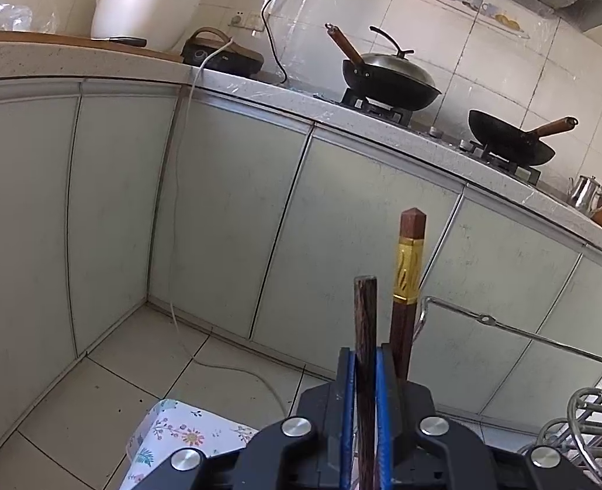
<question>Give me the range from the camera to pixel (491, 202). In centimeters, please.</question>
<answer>78.3 centimeters</answer>
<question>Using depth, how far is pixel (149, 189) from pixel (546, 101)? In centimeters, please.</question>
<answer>144.4 centimeters</answer>
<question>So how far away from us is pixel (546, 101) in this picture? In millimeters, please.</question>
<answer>1107 millimeters</answer>
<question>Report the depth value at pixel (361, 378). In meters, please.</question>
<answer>0.112 meters</answer>
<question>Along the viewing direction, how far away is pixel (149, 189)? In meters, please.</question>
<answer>0.924 meters</answer>
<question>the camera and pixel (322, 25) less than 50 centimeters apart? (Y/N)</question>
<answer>N</answer>
